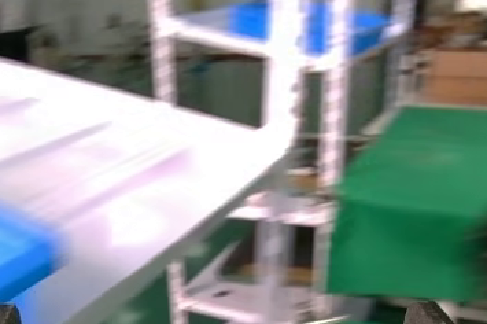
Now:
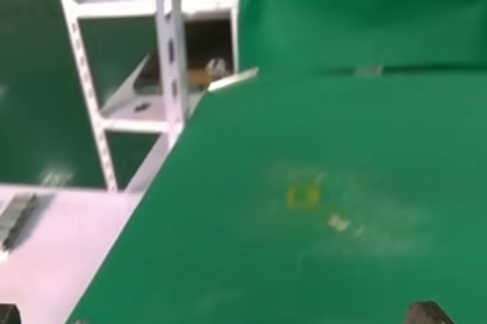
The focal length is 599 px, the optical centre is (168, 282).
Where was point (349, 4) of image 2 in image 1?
[434, 243]
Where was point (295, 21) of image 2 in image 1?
[380, 249]
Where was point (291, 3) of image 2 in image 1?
[378, 233]
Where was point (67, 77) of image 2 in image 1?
hidden
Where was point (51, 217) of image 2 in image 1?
out of view
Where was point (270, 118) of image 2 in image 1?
out of view
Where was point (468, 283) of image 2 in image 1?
out of view
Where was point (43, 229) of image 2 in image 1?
out of view
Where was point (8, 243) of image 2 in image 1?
out of view
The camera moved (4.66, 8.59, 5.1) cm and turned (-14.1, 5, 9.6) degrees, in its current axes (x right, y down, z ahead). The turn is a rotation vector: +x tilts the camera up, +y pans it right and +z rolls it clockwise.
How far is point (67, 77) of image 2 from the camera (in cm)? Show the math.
In image 1: hidden, so can't triangulate
Depth by eye ≈ 300.7 cm
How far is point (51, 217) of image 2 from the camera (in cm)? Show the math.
In image 1: out of view, so can't triangulate
Depth by eye ≈ 80.1 cm
